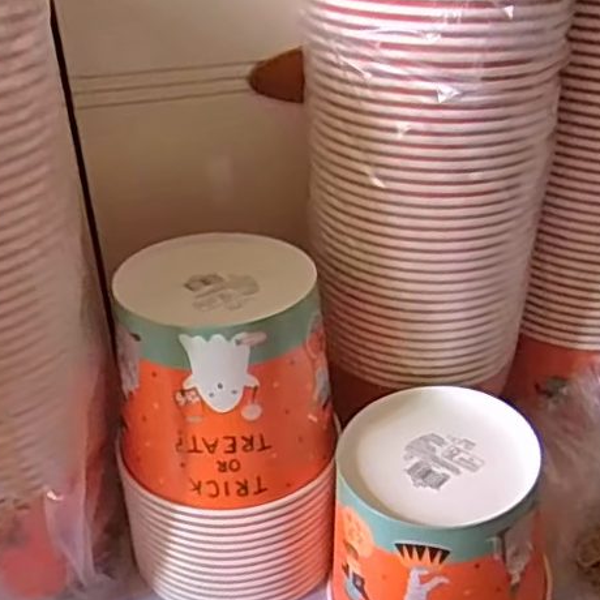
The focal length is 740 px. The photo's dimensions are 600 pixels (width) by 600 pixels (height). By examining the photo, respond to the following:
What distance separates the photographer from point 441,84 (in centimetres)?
43.1

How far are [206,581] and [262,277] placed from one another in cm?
22.2

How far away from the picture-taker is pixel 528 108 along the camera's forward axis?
1.478 feet

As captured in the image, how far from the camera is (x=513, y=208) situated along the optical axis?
48.0 centimetres

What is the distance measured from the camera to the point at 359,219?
495 mm

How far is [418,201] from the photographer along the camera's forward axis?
18.62 inches

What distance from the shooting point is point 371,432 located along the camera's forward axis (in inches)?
19.83

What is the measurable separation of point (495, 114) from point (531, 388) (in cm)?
28.1

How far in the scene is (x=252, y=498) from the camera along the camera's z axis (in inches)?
18.97

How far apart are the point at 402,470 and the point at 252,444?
10.0 cm

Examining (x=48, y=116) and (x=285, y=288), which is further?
(x=285, y=288)

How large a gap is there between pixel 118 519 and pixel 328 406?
0.184 metres

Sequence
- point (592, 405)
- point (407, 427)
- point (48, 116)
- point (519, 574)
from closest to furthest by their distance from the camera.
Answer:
1. point (48, 116)
2. point (519, 574)
3. point (407, 427)
4. point (592, 405)

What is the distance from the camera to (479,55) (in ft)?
1.383

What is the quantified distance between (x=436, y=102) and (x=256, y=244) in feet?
0.545

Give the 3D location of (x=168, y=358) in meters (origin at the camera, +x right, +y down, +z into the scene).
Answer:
(-0.078, 0.035, 0.444)

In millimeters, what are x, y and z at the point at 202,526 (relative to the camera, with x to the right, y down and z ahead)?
(-66, 154, 498)

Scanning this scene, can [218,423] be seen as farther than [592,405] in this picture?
No

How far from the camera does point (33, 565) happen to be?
0.481 metres

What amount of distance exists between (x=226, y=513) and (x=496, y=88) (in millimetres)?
319

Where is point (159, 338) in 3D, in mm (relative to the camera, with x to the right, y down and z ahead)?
(-83, 23, 442)

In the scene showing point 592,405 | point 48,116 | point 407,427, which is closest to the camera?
point 48,116

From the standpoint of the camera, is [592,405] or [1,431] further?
[592,405]
